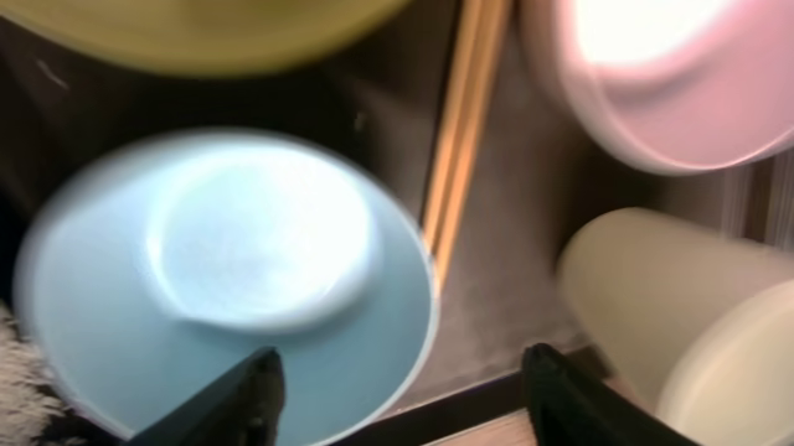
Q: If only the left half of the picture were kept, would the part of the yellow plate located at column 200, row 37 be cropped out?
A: no
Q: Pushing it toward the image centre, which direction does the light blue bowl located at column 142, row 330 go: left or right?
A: right
